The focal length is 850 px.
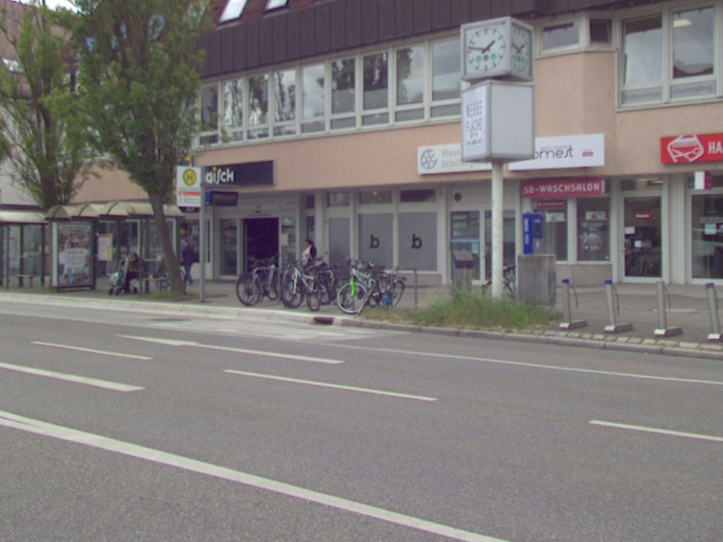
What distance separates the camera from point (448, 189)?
80.5ft

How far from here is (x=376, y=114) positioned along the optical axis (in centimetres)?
2482

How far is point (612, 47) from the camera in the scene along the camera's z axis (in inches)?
844

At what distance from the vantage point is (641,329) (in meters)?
13.6

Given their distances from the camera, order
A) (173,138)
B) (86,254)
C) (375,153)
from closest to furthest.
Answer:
(173,138) → (375,153) → (86,254)

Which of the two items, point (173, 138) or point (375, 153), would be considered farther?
point (375, 153)

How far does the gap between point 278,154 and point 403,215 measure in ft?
15.5

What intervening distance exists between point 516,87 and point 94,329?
28.5 ft

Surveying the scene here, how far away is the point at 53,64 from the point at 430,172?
13298 mm

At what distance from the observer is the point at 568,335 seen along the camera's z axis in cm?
1326

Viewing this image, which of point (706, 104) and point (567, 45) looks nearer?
point (706, 104)

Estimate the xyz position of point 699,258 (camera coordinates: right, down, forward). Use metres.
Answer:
(8.55, -0.32, 21.87)

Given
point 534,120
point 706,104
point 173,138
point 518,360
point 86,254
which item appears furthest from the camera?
point 86,254

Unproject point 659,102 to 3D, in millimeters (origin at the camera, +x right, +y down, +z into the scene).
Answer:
(7262, -4021, 20828)

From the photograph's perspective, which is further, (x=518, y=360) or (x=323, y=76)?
(x=323, y=76)

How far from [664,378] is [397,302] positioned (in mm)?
8992

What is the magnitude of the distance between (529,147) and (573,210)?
7.41m

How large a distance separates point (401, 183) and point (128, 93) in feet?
26.3

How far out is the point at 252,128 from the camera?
28.3m

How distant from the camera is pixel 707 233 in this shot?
22.4 meters

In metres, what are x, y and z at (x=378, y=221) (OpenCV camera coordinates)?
(0.51, -1.52, 26.37)

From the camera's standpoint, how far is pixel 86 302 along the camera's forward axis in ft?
73.1

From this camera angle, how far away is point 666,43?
951 inches
